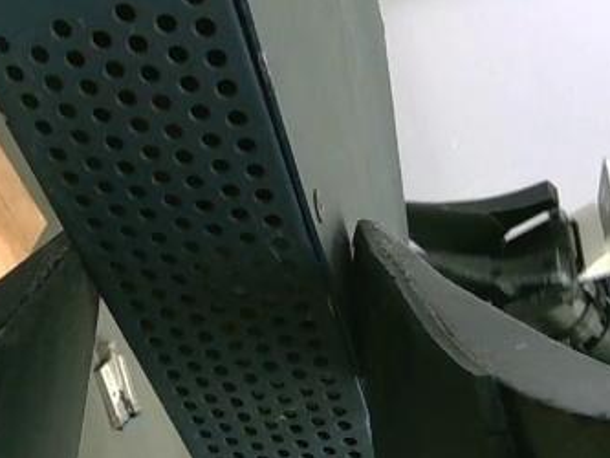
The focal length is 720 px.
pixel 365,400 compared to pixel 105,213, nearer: Pixel 105,213
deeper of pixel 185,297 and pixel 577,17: Pixel 577,17
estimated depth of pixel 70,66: 10.1 centimeters
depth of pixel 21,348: 9.1 centimeters
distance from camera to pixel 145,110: 10.5 centimeters
